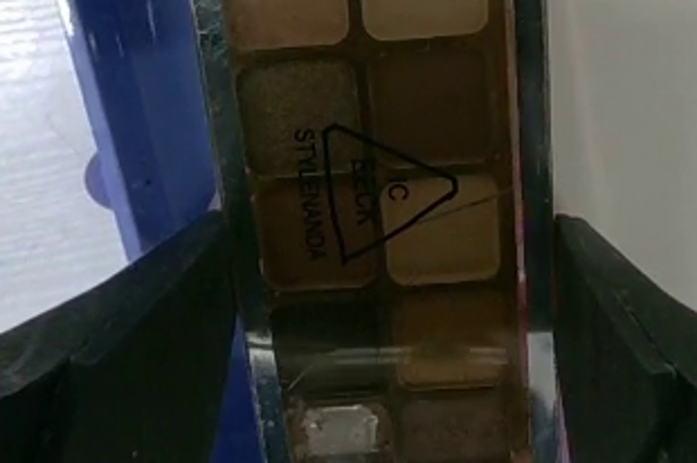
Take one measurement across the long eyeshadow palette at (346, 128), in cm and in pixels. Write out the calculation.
Actual size ~ 4.6 cm
Endpoints: (213, 138), (545, 114)
Size in the image = sqrt((545 - 213)**2 + (138 - 114)**2) = 333 px
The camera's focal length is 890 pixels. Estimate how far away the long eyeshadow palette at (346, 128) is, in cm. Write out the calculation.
Depth = focal length * actual size / size in the image = 890 * 4.6 / 333 = 12.3 cm
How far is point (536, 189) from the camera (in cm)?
12.6
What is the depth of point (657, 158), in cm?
15.1
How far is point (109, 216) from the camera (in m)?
0.288
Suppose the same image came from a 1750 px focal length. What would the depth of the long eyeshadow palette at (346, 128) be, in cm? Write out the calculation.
Depth = focal length * actual size / size in the image = 1750 * 4.6 / 333 = 24.2 cm
